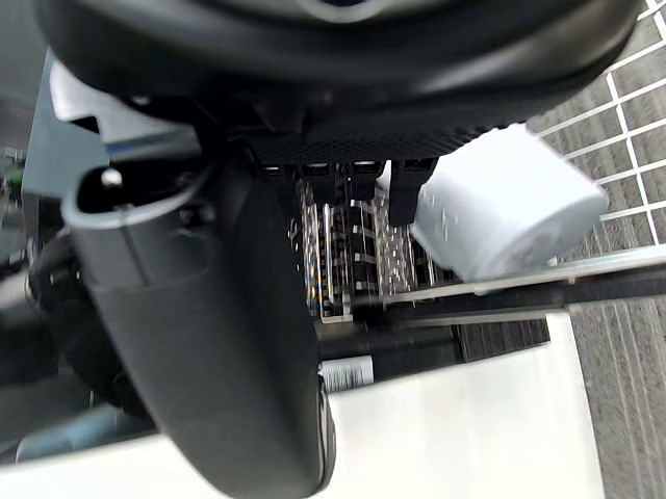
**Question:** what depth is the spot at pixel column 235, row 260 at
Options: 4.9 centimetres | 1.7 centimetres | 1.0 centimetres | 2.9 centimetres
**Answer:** 4.9 centimetres

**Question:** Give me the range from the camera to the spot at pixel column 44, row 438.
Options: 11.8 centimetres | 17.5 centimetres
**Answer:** 11.8 centimetres

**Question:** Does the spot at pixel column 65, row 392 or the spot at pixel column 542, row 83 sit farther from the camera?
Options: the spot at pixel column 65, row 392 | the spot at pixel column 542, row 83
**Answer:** the spot at pixel column 65, row 392

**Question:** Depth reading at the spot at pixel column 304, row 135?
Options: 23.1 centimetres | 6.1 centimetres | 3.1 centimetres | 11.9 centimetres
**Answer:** 6.1 centimetres

